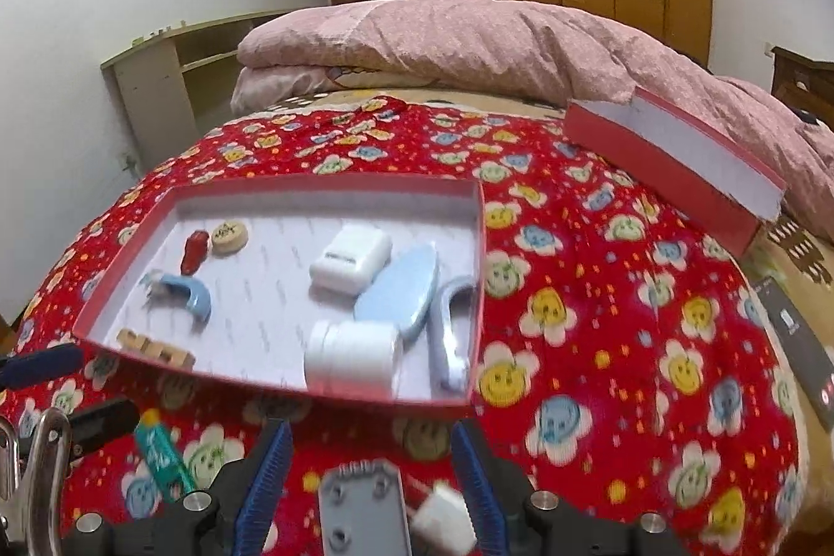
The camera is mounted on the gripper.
The real width of the white case @ (352, 259) is roughly 0.055 meters.
Measured from the camera, the small white plug @ (445, 521) is 0.146 meters away.
The actual distance between the pale blue oval case @ (399, 290) and the small white plug @ (445, 521) is close to 0.133 meters.
The camera is separated from the pale blue oval case @ (399, 290) by 0.228 meters.
